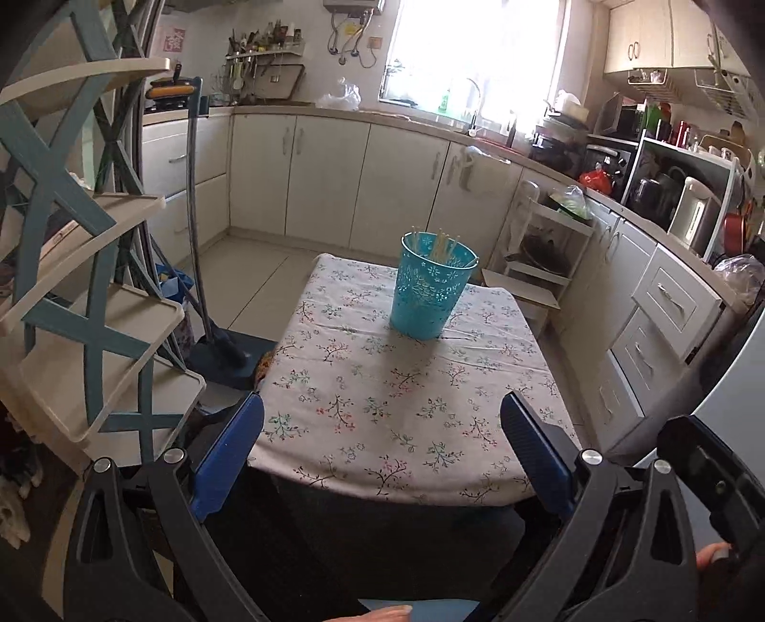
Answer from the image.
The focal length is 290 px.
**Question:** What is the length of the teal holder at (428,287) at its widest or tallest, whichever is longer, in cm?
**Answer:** about 19.8cm

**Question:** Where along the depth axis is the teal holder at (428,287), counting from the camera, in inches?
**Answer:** about 18.1in

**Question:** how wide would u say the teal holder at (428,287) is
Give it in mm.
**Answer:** about 115mm

